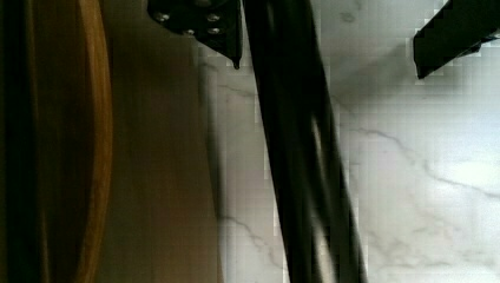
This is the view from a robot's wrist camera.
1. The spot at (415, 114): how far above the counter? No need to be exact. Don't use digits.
zero centimetres
